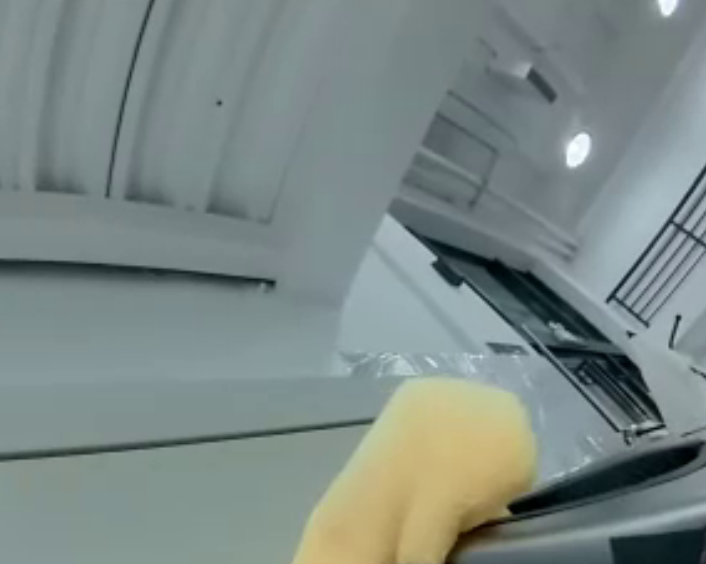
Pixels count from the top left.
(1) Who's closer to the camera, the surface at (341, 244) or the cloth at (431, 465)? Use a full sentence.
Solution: Looking at the surface at (341, 244) and the cloth at (431, 465), what sits nearer the lens is the cloth at (431, 465).
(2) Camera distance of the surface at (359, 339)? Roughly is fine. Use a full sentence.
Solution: The distance between the camera and the surface at (359, 339) comes out to 45 inches.
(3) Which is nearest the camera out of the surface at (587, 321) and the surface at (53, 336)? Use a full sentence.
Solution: In this photo, of the surface at (587, 321) and the surface at (53, 336), the one closer to the camera is the surface at (53, 336).
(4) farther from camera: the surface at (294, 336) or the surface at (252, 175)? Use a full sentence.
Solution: Of the surface at (294, 336) and the surface at (252, 175), the one with the larger depth is the surface at (252, 175).
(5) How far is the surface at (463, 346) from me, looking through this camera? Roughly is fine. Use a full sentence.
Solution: From the lens, the surface at (463, 346) is about 56 inches away.
